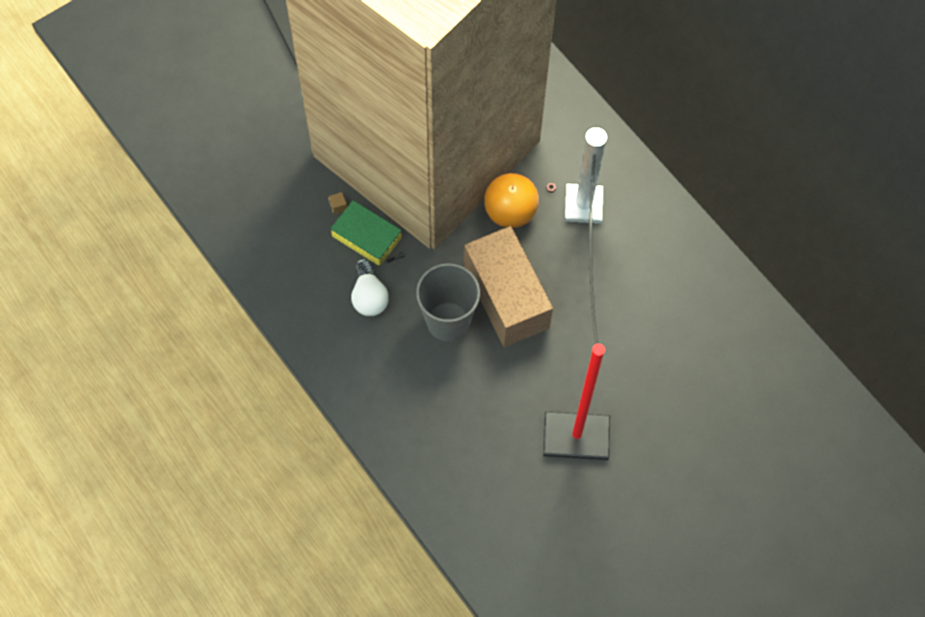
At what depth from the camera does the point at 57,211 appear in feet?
10.04

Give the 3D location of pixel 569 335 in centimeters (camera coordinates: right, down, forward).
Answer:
(16.2, 4.1, 223.0)

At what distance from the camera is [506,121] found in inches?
85.26

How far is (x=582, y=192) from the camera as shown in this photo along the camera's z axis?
224.8cm

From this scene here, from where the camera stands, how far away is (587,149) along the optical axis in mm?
2134

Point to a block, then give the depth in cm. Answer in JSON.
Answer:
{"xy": [337, 202], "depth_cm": 229.0}

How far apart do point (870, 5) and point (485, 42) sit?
1.791 feet

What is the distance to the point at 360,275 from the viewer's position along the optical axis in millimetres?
2228

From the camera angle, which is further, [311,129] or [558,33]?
[558,33]

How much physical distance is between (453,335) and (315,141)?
1.244ft

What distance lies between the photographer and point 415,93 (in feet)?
6.19

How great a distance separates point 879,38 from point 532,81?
1.599ft

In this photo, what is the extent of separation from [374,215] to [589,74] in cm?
81.5

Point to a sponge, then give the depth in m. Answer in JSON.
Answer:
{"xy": [366, 232], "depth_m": 2.264}

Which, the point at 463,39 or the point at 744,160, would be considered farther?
the point at 744,160

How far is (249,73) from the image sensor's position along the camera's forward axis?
7.892 ft

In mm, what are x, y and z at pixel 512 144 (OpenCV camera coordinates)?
(76, -251, 2255)

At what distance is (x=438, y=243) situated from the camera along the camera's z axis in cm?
228.0

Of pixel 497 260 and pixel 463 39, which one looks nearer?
pixel 463 39
